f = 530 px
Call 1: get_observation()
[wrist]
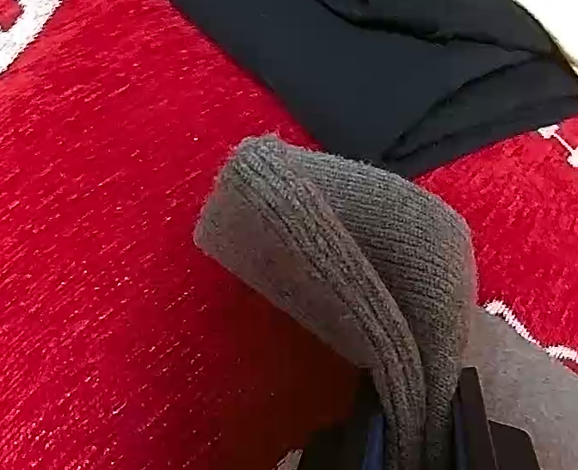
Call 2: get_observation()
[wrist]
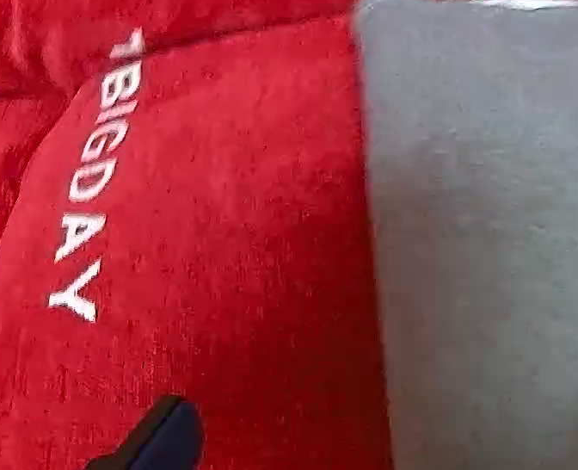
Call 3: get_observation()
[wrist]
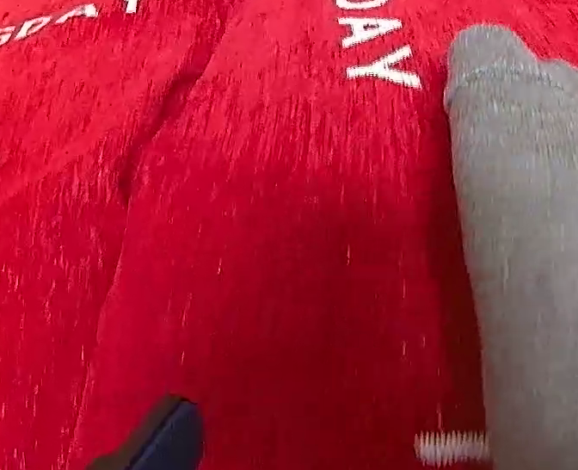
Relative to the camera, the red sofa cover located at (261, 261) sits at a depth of 19.5 cm.
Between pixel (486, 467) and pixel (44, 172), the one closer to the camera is pixel (486, 467).
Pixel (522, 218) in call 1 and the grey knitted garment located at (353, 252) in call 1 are 13.1 cm apart.
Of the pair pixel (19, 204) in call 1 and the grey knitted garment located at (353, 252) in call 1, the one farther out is pixel (19, 204) in call 1.
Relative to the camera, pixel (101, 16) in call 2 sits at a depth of 31.5 cm.
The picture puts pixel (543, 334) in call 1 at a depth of 16.9 cm.
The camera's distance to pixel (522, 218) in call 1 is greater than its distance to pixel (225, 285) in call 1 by 5.2 cm.
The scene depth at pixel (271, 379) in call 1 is 13.6 cm.
